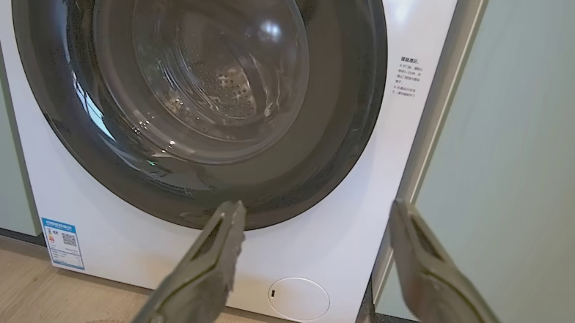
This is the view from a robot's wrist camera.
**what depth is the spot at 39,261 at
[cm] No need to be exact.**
Approximately 79 centimeters.

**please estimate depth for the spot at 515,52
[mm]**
Approximately 429 millimeters.

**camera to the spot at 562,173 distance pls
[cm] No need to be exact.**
Approximately 49 centimeters.

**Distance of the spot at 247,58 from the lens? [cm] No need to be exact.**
Approximately 50 centimeters.

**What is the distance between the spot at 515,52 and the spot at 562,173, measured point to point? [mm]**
Approximately 200 millimeters.

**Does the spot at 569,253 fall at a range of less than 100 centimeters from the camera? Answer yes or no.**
Yes.

